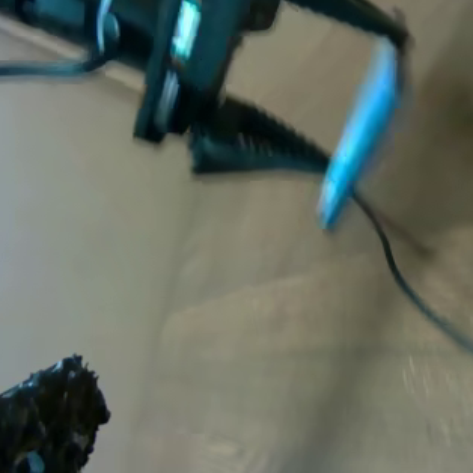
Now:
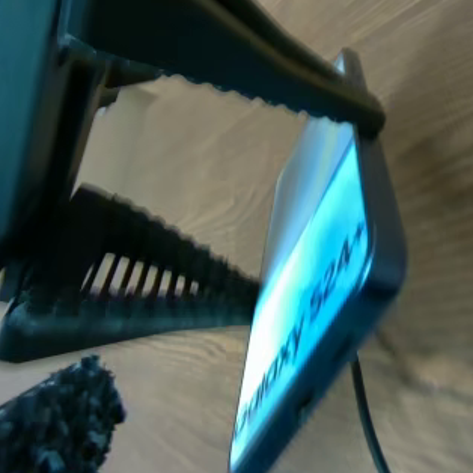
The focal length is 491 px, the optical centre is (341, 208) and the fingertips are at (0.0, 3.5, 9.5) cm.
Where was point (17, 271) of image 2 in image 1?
[198, 127]
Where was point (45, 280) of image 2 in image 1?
[214, 135]
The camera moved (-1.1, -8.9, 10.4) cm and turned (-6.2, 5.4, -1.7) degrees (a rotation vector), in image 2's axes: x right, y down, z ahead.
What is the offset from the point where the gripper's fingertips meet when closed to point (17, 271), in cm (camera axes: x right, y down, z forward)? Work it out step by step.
Match in image 1: (198, 127)
Lens distortion: small
Without the rotation = (198, 127) rotated by (6.2, -5.4, 1.7) degrees = (145, 62)
Disparity in y = 62 − 271 = -209 px
Pixels from centre = 62 − 208 = -146 px
Depth = (focal length × move down − pixels from centre × move ahead) / disparity = (491 × (-8.9) − (-146) × 10.4) / (-209) = (-4369.9 − (-1518.4)) / (-209) = -2851.5 / (-209) = 13.6 cm
Right of the camera = (x − centre x) × depth / focal length = (17 − 341) × 13.6 / 491 = -9.0 cm
Down from the camera = (y − centre y) × depth / focal length = (271 − 208) × 13.6 / 491 = 1.7 cm
Offset = (right, down, depth) − fingertips = (-9.0, 1.7, 13.6) − (0.0, 3.5, 9.5) = (-9.0, -1.8, 4.1) cm
Between the fingers? no
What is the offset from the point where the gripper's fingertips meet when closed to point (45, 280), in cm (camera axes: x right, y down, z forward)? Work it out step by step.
Match in image 1: (214, 135)
Lens distortion: small
Without the rotation = (214, 135) rotated by (6.2, -5.4, 1.7) degrees = (163, 72)
Disparity in y = 72 − 280 = -208 px
Pixels from centre = 72 − 208 = -136 px
Depth = (focal length × move down − pixels from centre × move ahead) / disparity = (491 × (-8.9) − (-136) × 10.4) / (-208) = (-4369.9 − (-1414.4)) / (-208) = -2955.5 / (-208) = 14.2 cm
Right of the camera = (x − centre x) × depth / focal length = (45 − 341) × 14.2 / 491 = -8.6 cm
Down from the camera = (y − centre y) × depth / focal length = (280 − 208) × 14.2 / 491 = 2.1 cm
Offset = (right, down, depth) − fingertips = (-8.6, 2.1, 14.2) − (0.0, 3.5, 9.5) = (-8.6, -1.4, 4.7) cm
Between the fingers? no
